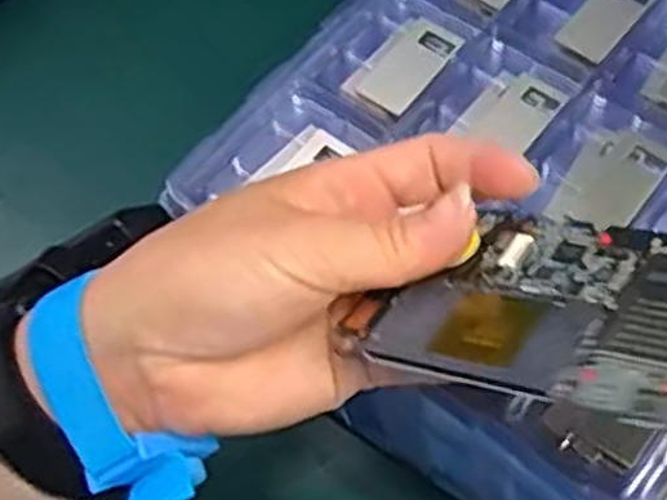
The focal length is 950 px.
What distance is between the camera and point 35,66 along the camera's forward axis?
59.8 centimetres

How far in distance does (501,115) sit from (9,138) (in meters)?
0.349

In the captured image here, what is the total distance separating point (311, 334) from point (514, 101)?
13.6cm

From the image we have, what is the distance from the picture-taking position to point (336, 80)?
37.9cm

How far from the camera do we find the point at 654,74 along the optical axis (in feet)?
1.158

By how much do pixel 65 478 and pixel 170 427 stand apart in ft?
0.116

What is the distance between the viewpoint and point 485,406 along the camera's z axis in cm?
30.2

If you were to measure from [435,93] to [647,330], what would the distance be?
16.3 cm

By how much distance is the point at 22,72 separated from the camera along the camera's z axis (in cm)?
59.4

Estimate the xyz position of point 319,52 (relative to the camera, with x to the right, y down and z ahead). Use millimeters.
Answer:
(-3, -76, 377)

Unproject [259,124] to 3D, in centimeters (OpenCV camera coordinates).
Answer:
(-2.5, -4.6, 36.6)

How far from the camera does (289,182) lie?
0.950 ft

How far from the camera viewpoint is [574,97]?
35.0 centimetres

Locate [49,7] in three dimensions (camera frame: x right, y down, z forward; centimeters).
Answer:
(-15.7, -13.9, 59.1)

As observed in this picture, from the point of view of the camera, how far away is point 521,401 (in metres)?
0.301

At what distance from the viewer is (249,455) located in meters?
0.441
